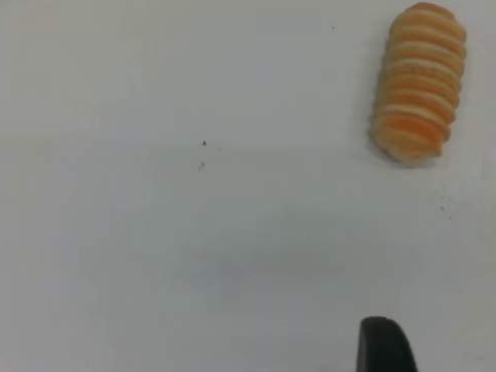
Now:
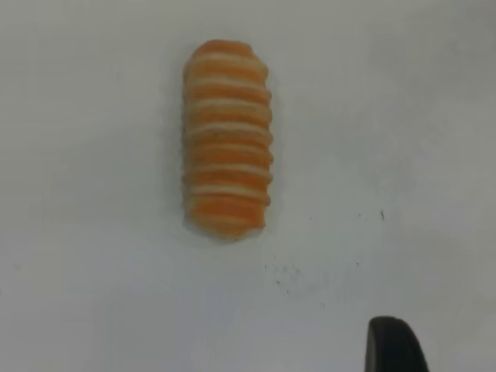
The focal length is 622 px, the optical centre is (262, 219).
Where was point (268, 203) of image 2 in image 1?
[447, 138]
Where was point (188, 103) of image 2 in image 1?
[393, 46]
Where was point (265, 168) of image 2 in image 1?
[452, 105]
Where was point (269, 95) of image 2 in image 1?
[465, 53]
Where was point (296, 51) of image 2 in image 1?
[491, 34]
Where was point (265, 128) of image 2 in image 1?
[457, 76]
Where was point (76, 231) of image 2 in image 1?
[277, 137]
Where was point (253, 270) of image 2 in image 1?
[420, 195]
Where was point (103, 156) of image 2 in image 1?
[309, 86]
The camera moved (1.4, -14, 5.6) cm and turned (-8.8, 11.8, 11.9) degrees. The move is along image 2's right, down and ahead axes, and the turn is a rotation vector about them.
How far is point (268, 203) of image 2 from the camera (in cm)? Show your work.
Same point in image 1: (447, 138)
Lens distortion: small
Corrected for the turn = (447, 138) rotated by (8.8, -11.8, -11.9) degrees = (288, 19)
Disparity in y = 19 - 203 = -184 px
Pixels from centre = 19 - 219 = -200 px
Depth = (focal length * move down - pixels from centre * move ahead) / disparity = (622 * (-14) - (-200) * 5.6) / (-184) = (-8708 - (-1120)) / (-184) = -7588 / (-184) = 41.2 cm
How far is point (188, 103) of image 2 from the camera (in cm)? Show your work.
Same point in image 1: (393, 46)
Lens distortion: small
Corrected for the turn = (393, 46) rotated by (8.8, -11.8, -11.9) degrees = (217, -70)
Disparity in y = -70 - 103 = -173 px
Pixels from centre = -70 - 219 = -289 px
Depth = (focal length * move down - pixels from centre * move ahead) / disparity = (622 * (-14) - (-289) * 5.6) / (-173) = (-8708 - (-1618.4)) / (-173) = -7089.6 / (-173) = 41.0 cm
